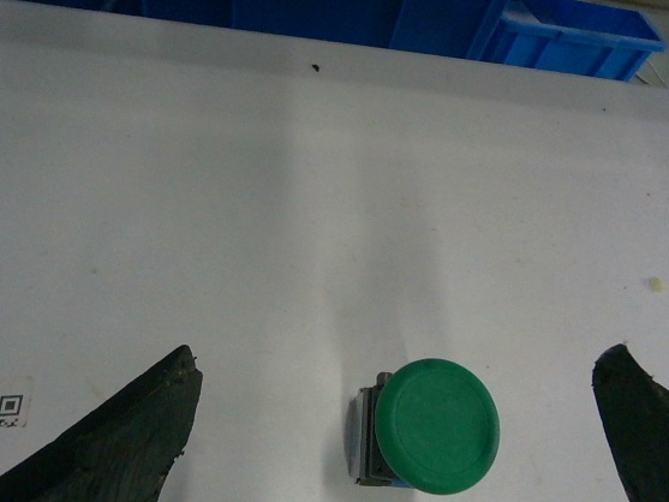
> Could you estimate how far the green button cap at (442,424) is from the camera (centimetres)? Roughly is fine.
14
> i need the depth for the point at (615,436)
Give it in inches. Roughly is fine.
4
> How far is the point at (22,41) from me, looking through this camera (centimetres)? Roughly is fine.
28
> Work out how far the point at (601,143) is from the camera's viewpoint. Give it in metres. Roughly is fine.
0.32
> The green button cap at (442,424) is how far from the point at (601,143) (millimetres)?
271
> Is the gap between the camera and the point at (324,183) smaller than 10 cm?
No
